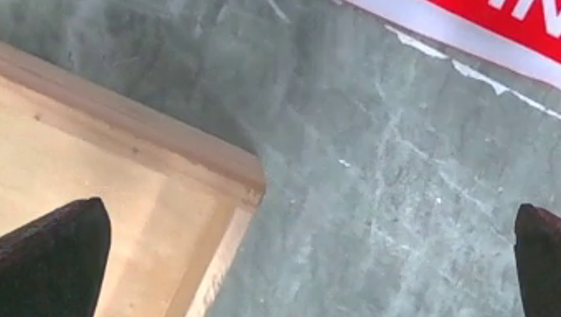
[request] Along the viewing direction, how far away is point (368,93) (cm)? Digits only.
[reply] 24.7
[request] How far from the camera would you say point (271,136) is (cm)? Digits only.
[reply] 24.9
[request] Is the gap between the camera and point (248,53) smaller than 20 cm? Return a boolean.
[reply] False
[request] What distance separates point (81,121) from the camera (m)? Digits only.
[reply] 0.194
